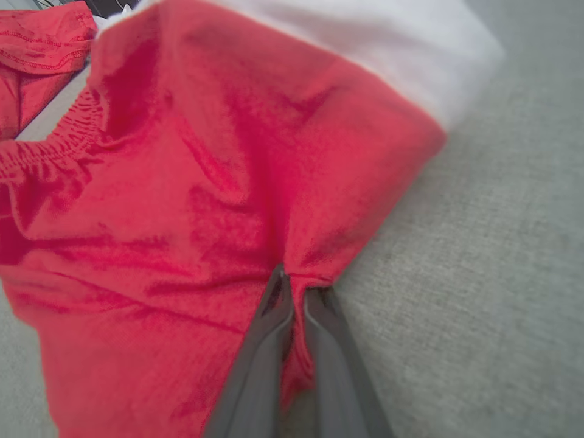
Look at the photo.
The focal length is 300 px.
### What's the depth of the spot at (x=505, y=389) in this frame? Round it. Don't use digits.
Six centimetres.

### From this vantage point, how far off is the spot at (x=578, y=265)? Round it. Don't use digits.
Seven centimetres.

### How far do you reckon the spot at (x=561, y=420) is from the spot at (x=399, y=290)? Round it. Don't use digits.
Four centimetres.

